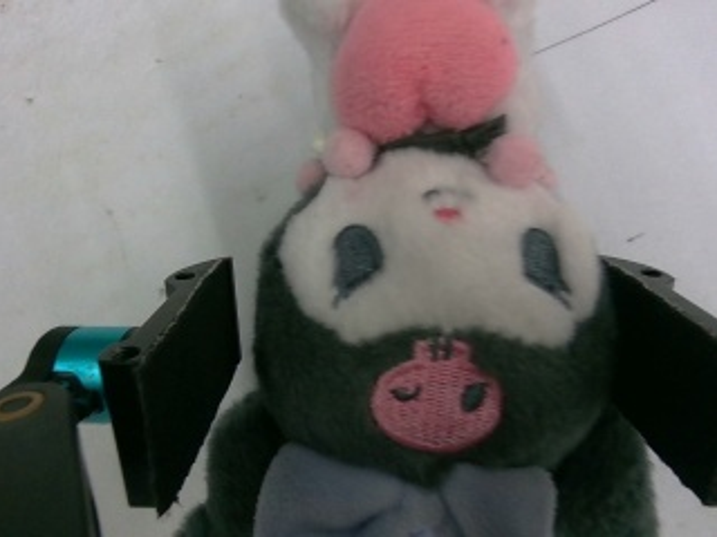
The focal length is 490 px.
Query: depth of the plush toy at (433, 336)
Answer in centimeters.
Result: Approx. 7.1 centimeters
Query: What is the depth value of the spot at pixel (86, 209) in centimeters?
Result: Approx. 13.2 centimeters
Query: Is the spot at pixel (429, 453) farther from the camera than the spot at pixel (75, 142), or is it the other way around?
Result: The spot at pixel (75, 142)
Query: What's the distance to the spot at pixel (54, 242) from the camera position in centimeters?
Result: Approx. 13.2 centimeters
Query: Say the depth of the spot at pixel (140, 41). Answer in centimeters.
Result: Approx. 13.8 centimeters
Query: Please verify whether the lens is less than 6 centimeters from the spot at pixel (117, 323). (Y/N)
Result: N
